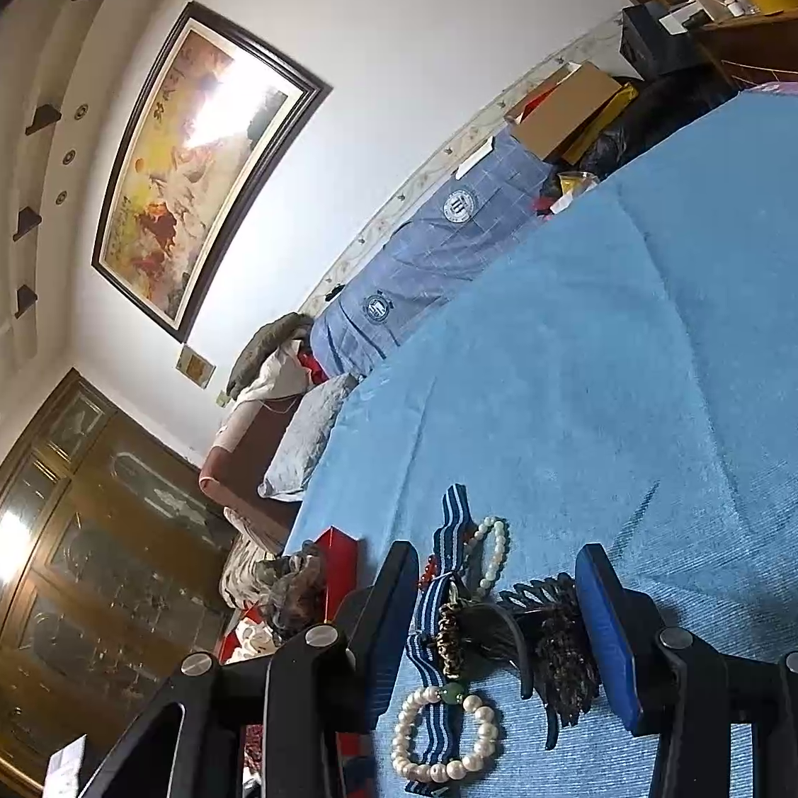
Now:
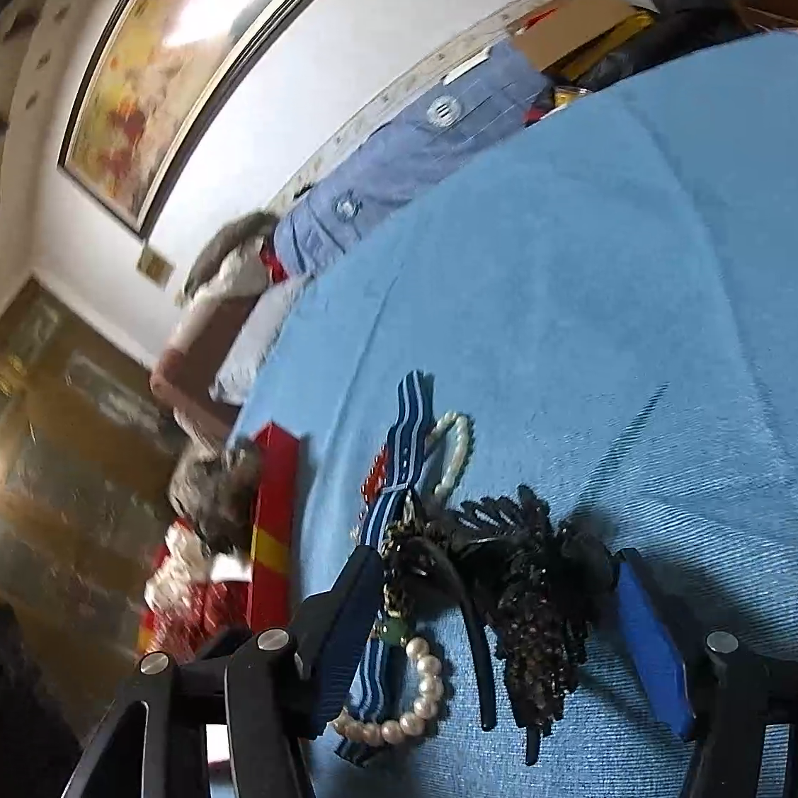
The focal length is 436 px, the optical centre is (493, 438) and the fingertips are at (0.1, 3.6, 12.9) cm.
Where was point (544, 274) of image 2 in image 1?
[557, 385]
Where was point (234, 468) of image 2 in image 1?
[301, 570]
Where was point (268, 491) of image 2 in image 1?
[333, 589]
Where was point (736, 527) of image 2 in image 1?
[711, 594]
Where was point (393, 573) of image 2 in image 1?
[451, 644]
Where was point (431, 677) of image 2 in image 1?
[486, 723]
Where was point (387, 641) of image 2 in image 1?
[447, 702]
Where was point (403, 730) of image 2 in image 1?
[465, 767]
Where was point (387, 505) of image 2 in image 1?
[437, 588]
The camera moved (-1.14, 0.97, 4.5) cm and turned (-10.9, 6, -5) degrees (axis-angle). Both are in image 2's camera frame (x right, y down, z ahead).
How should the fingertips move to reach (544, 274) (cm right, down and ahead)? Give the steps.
Same point in image 1: (557, 385)
Lens distortion: too large to triangulate
Depth by eye ≈ 25.2 cm
Right of the camera ≈ 3.1 cm
Down from the camera ≈ -10.1 cm
From the fingertips = (right, down, depth) − fingertips = (3.1, -10.1, 25.2) − (0.1, 3.6, 12.9) = (3.0, -13.7, 12.3) cm
Would closing now pinch that exact spot? no
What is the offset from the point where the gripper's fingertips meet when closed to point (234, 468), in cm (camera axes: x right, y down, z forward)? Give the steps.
Same point in image 1: (301, 570)
Lens distortion: too large to triangulate
Depth by eye ≈ 27.1 cm
Right of the camera ≈ -18.6 cm
Down from the camera ≈ 2.1 cm
From the fingertips = (right, down, depth) − fingertips = (-18.6, 2.1, 27.1) − (0.1, 3.6, 12.9) = (-18.7, -1.5, 14.2) cm
Would closing now pinch that exact spot? no
